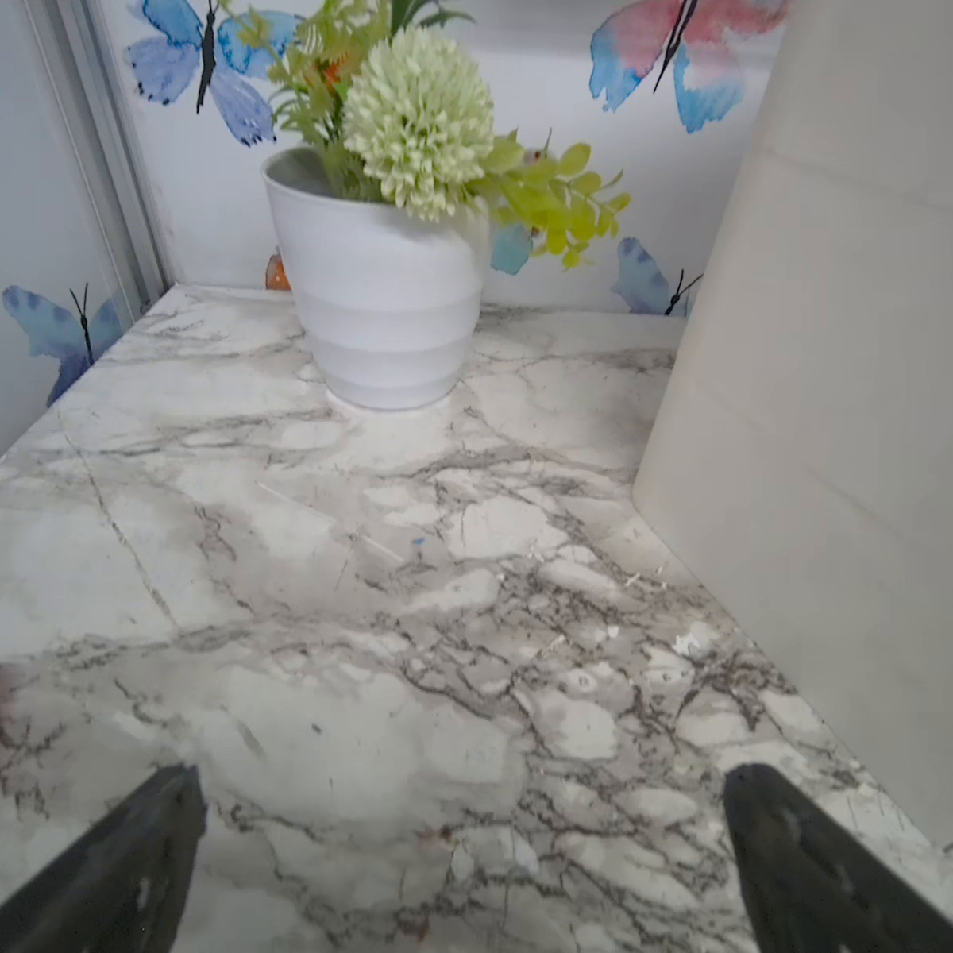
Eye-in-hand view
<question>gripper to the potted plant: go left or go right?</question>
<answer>left</answer>
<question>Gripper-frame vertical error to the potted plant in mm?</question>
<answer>96 up</answer>
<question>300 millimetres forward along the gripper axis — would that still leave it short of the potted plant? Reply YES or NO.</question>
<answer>NO</answer>
